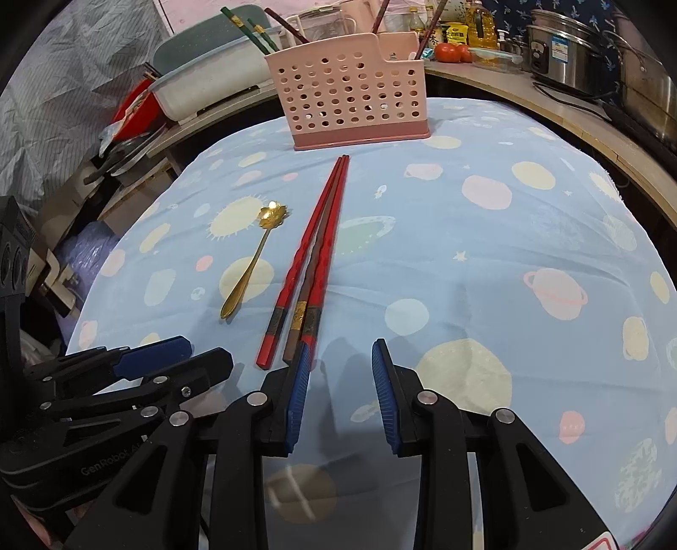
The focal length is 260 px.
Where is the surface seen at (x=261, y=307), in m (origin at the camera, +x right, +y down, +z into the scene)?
(-0.054, 0.015, 0.172)

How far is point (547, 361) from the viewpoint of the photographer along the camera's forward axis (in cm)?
10.7

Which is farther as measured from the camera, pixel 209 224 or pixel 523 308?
pixel 209 224

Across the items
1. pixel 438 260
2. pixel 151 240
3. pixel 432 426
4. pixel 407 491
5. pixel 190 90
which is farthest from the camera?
pixel 190 90

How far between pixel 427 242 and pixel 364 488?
0.156 metres

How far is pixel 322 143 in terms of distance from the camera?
1.021ft

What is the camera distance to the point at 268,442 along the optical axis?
0.063 m

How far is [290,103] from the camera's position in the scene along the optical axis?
0.270 m

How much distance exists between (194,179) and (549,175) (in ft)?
1.652

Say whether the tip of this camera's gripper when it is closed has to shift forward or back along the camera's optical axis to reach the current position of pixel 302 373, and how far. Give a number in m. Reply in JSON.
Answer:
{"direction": "back", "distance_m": 0.027}

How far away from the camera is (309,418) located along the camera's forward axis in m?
0.121

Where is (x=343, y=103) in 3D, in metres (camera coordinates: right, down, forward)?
(0.004, -0.218, 0.262)

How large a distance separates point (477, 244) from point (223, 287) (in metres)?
0.192

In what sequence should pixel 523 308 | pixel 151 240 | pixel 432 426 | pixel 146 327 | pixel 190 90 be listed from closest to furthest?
pixel 432 426, pixel 523 308, pixel 146 327, pixel 151 240, pixel 190 90

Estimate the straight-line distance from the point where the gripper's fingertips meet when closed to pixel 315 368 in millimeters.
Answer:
19

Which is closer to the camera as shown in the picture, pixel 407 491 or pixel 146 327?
pixel 407 491

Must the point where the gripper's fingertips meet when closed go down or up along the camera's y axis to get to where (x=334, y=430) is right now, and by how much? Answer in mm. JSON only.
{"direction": "down", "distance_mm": 35}

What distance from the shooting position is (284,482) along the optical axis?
0.100 meters

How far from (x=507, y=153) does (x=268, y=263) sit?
11.33 inches

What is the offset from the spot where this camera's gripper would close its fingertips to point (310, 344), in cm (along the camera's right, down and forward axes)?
(-1.8, -0.4, 1.3)

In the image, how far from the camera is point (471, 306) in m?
0.139

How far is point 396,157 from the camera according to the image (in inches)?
10.14

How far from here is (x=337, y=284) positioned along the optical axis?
0.170 metres

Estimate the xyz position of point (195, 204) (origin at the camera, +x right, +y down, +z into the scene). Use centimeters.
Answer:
(-19.2, -10.6, 29.8)

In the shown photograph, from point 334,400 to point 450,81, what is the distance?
0.743 meters

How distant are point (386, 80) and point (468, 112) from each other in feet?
0.647

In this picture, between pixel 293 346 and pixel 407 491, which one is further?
pixel 293 346
